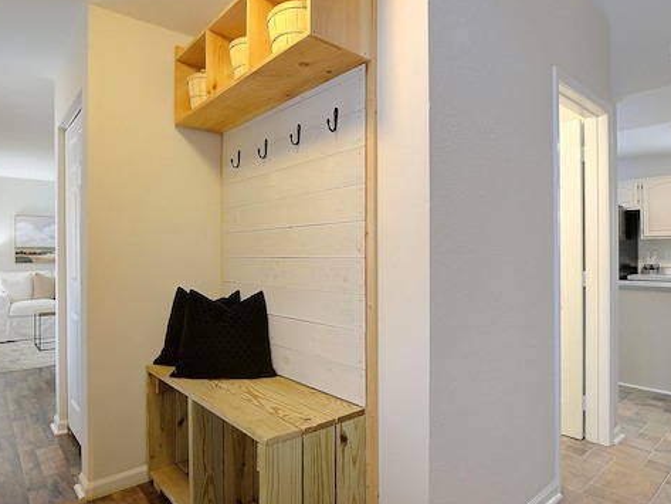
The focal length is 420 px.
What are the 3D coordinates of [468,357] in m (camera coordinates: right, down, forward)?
(0.47, 0.37, 1.47)

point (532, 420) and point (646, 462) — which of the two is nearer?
point (532, 420)

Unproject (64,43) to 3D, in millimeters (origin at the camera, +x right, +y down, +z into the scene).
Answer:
(-1513, -1163, 2432)

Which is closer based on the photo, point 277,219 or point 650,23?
point 277,219

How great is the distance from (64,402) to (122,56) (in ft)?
7.21

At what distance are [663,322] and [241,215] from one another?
3.28 metres

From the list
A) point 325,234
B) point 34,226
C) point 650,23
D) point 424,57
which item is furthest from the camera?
point 34,226

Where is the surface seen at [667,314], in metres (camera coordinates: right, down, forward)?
(2.57, 0.48, 3.20)

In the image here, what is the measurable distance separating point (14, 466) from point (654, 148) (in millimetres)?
6427

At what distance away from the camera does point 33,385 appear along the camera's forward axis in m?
3.81

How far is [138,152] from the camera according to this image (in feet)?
7.09

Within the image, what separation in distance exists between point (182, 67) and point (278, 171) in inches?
33.7

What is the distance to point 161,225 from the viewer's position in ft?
7.30

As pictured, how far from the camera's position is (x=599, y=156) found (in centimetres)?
242

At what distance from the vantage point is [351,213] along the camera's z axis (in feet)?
5.26

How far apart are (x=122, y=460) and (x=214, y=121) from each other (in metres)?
1.78

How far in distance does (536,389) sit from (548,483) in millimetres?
466

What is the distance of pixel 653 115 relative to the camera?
2.99 m

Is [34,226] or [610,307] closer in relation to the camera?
[610,307]

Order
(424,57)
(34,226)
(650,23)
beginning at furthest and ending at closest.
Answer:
(34,226)
(650,23)
(424,57)

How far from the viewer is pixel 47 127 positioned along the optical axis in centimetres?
401

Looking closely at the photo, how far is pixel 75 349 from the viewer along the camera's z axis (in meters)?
2.50

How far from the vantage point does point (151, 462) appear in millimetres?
2119
